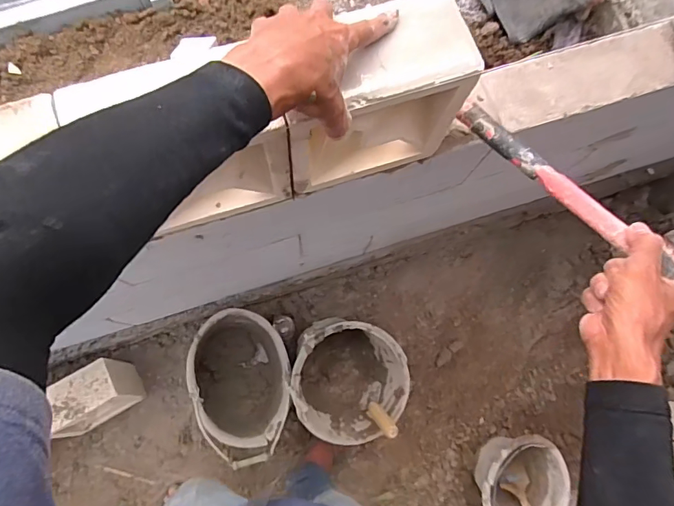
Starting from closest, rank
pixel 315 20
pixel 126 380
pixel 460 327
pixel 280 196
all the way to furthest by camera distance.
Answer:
pixel 315 20, pixel 280 196, pixel 126 380, pixel 460 327

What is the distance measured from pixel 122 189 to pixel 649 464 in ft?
1.50

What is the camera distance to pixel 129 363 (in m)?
1.22

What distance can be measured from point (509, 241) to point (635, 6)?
0.70 meters

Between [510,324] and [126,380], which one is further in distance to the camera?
[510,324]

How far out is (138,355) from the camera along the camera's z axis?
1.25m

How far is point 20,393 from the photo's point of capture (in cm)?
17.5

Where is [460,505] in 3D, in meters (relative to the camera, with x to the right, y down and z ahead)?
(0.348, 0.718, 1.397)

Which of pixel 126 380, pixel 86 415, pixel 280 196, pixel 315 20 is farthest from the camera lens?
pixel 126 380

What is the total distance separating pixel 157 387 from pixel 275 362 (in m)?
0.35

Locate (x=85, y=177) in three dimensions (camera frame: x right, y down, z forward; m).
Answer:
(-0.127, -0.038, 0.227)

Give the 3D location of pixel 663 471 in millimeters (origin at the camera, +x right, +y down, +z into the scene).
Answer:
(264, 177, 407)

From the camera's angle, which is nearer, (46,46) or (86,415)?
(86,415)

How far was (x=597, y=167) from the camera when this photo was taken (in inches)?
44.38

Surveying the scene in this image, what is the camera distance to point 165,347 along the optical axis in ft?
4.12

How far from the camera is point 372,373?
1.24 meters

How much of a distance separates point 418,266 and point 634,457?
0.92 metres

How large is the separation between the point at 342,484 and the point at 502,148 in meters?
1.07

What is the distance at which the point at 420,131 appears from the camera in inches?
22.49

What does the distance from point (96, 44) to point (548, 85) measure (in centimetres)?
145.4

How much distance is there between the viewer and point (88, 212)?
0.742 feet

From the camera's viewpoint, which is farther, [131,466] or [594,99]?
[131,466]

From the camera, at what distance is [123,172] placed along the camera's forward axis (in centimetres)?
24.1
